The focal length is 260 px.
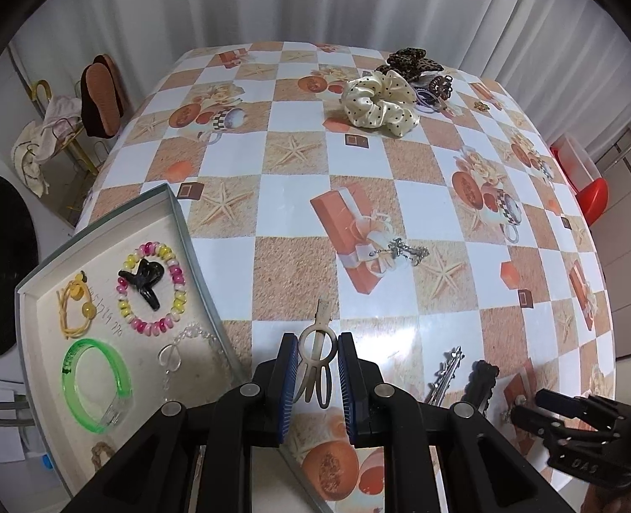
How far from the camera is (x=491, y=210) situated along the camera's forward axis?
0.24 metres

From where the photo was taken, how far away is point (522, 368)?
17.4 centimetres

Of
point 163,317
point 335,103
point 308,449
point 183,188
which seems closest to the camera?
point 308,449

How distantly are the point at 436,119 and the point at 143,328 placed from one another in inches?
16.46

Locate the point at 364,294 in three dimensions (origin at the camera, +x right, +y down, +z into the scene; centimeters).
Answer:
(3.8, 2.8, 19.4)

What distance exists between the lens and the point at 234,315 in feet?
0.59

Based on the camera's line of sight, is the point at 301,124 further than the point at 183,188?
Yes

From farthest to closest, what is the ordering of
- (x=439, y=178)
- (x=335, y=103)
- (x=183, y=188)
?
(x=335, y=103)
(x=439, y=178)
(x=183, y=188)

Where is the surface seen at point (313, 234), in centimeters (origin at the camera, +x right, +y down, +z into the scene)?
(-0.2, -1.8, 21.1)

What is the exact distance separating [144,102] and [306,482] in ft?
1.61

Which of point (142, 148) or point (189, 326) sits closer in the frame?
point (189, 326)

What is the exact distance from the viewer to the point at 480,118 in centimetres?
33.5

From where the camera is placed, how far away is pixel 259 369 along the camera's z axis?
92mm

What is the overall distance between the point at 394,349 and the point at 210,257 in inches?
6.26

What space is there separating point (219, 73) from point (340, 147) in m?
0.26

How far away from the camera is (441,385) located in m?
0.17

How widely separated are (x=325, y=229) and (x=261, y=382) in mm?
149

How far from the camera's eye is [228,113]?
26.9 centimetres

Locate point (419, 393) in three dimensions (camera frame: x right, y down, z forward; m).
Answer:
(0.079, 0.102, 0.165)

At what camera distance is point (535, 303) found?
20.3 centimetres

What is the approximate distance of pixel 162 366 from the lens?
0.495 feet

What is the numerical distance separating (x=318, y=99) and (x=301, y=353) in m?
0.30

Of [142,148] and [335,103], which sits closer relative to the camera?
[142,148]
